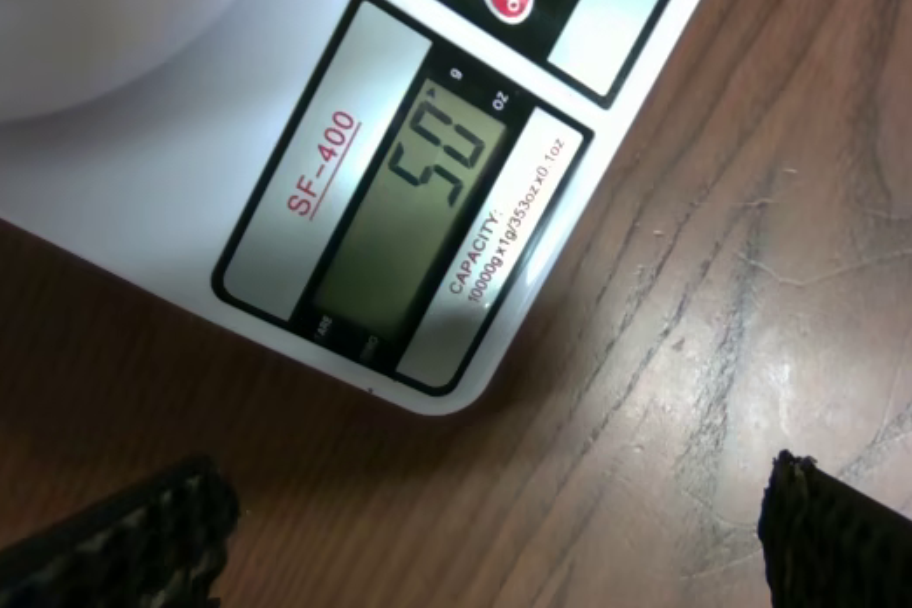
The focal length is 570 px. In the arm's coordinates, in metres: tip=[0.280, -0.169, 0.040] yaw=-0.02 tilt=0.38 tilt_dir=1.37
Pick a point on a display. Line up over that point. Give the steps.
Display: at (423, 187)
Where the gripper would land: (484, 406)
Error right in the picture ≈ -0.014 m
Error up in the picture ≈ 0.054 m
Picture right, in the arm's axes = (cos(yaw), sin(yaw)) = (cos(-0.02), sin(-0.02)) = (1.000, -0.020)
Picture up, in the arm's axes = (-sin(yaw), cos(yaw)) = (0.020, 1.000)
Move = error right × picture right + error up × picture up = -0.014 × (1.000, -0.020) + 0.054 × (0.020, 1.000) = (-0.013, 0.054) m
Target = tip + move = (0.280, -0.169) + (-0.013, 0.054) = (0.267, -0.115) m
Distance to move = √((-0.013)² + 0.054²) = 0.056 m
Lined up to begin with (within 0.02 m)? 0.056 ≥ 0.02, so no
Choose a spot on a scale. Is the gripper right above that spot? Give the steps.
Scale: at (338, 205)
Where the gripper would land: (484, 406)
Error right in the picture ≈ -0.032 m
Error up in the picture ≈ 0.049 m
Picture right, in the arm's axes = (cos(yaw), sin(yaw)) = (cos(-0.02), sin(-0.02)) = (1.000, -0.020)
Picture up, in the arm's axes = (-sin(yaw), cos(yaw)) = (0.020, 1.000)
Move = error right × picture right + error up × picture up = -0.032 × (1.000, -0.020) + 0.049 × (0.020, 1.000) = (-0.031, 0.050) m
Target = tip + move = (0.280, -0.169) + (-0.031, 0.050) = (0.249, -0.119) m
Distance to move = √((-0.031)² + 0.050²) = 0.059 m
Lined up (within 0.02 m)? 0.059 ≥ 0.02, so no
